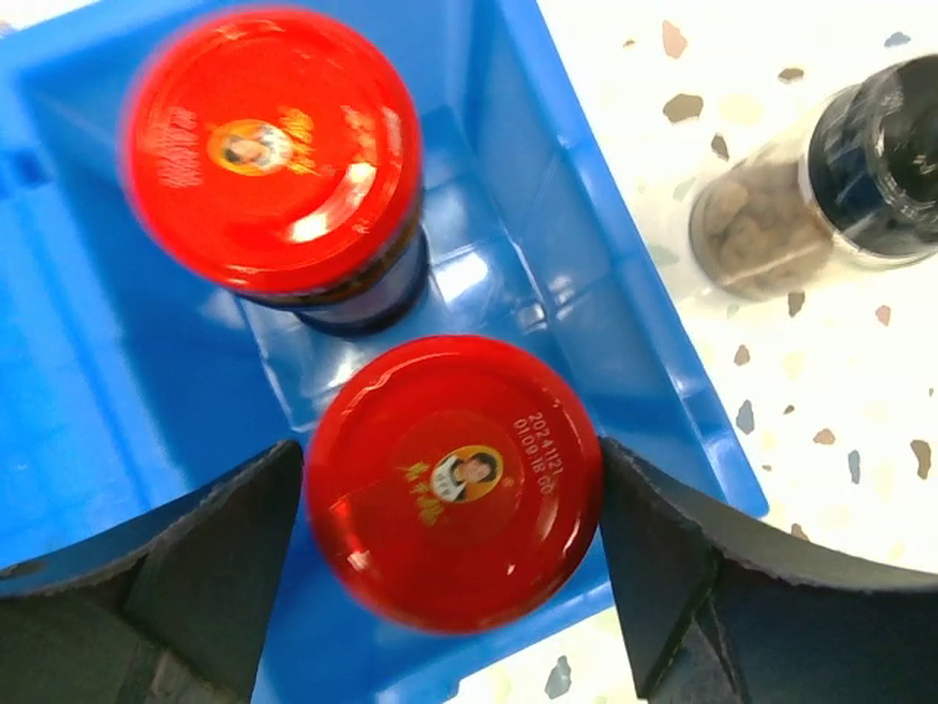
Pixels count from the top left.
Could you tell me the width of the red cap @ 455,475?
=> Approximately 6.4 centimetres
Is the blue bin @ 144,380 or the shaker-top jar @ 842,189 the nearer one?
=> The blue bin
